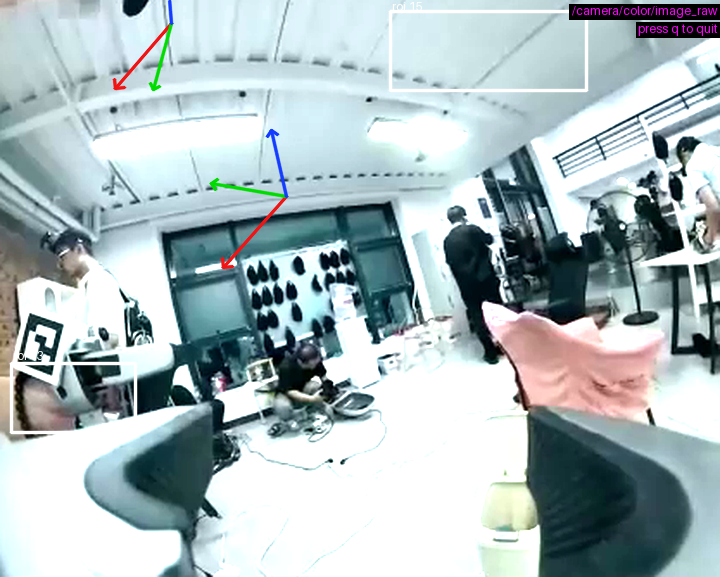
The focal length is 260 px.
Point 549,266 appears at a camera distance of 1.83 m.
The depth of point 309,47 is 1.48 m.
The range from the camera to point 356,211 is 4.36 m.
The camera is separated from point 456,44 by 1.65 m.
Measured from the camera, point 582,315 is 1.48 m away.
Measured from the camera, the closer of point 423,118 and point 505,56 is point 505,56.
